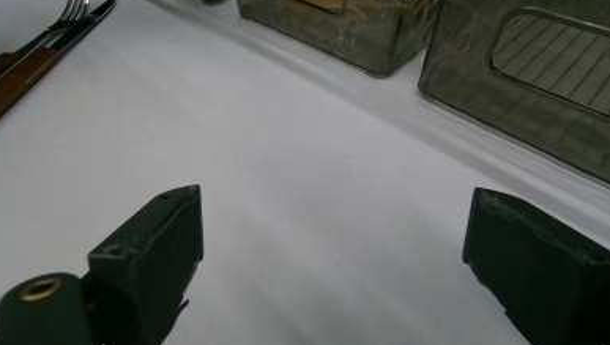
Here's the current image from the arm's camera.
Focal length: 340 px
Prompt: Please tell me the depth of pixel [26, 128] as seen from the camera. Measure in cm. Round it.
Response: 21 cm

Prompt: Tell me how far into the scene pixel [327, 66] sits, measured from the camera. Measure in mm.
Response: 233 mm

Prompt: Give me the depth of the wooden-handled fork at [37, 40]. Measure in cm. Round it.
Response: 27 cm

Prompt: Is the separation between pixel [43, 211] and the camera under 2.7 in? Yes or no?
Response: no

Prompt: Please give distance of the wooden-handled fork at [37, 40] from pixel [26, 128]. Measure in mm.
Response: 108 mm

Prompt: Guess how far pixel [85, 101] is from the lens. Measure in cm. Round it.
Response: 22 cm

